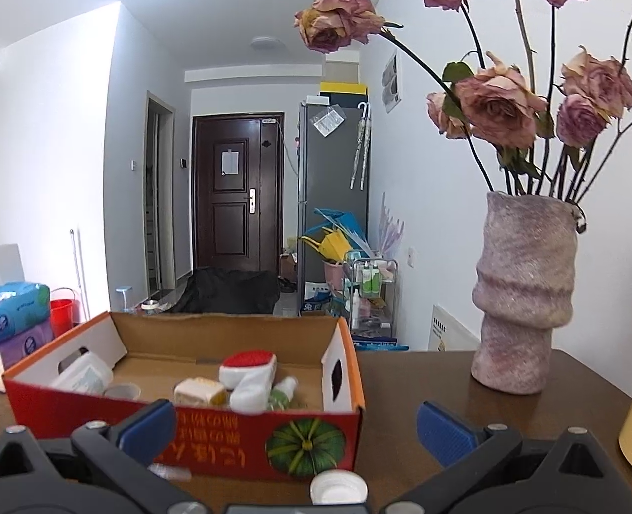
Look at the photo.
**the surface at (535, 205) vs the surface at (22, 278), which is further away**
the surface at (22, 278)

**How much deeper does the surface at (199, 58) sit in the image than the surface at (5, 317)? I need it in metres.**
3.443 meters

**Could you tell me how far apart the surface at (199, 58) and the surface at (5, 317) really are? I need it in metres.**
4.331 meters

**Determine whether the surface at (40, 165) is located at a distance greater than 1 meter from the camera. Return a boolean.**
true

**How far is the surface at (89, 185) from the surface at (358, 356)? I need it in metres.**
2.658 meters

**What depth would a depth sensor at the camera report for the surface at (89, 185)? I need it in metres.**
2.383 meters

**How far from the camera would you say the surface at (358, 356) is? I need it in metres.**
0.513 meters

